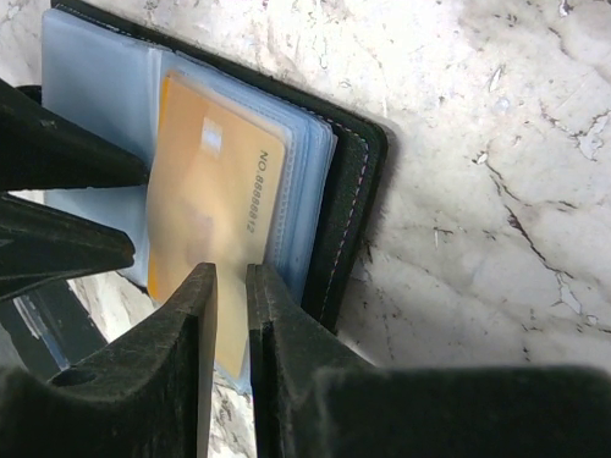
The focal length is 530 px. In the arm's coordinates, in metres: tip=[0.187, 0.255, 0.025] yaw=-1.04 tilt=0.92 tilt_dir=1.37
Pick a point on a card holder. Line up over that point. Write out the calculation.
Card holder: pixel (116, 81)
Where the gripper would land: (276, 255)
Gap right in the image ≈ -0.067 m
Gap up in the image ≈ 0.048 m
Image right, in the arm's axes = (cos(yaw), sin(yaw)) = (cos(-1.04), sin(-1.04)) = (0.506, -0.862)
Image up, in the arm's axes = (-sin(yaw), cos(yaw)) = (0.862, 0.506)
Move = gap right × image right + gap up × image up = -0.067 × (0.506, -0.862) + 0.048 × (0.862, 0.506) = (0.007, 0.082) m
Target = tip + move = (0.187, 0.255) + (0.007, 0.082) = (0.194, 0.337) m
Distance to move = √(0.007² + 0.082²) = 0.082 m
Lined up to begin with (within 0.02 m)? 0.082 ≥ 0.02, so no
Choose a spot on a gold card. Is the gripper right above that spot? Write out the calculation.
Gold card: pixel (218, 167)
Where the gripper would land: (276, 255)
Gap right in the image ≈ -0.013 m
Gap up in the image ≈ 0.026 m
Image right, in the arm's axes = (cos(yaw), sin(yaw)) = (cos(-1.04), sin(-1.04)) = (0.506, -0.862)
Image up, in the arm's axes = (-sin(yaw), cos(yaw)) = (0.862, 0.506)
Move = gap right × image right + gap up × image up = -0.013 × (0.506, -0.862) + 0.026 × (0.862, 0.506) = (0.016, 0.024) m
Target = tip + move = (0.187, 0.255) + (0.016, 0.024) = (0.203, 0.279) m
Distance to move = √(0.016² + 0.024²) = 0.029 m
Lined up (within 0.02 m)? 0.029 ≥ 0.02, so no
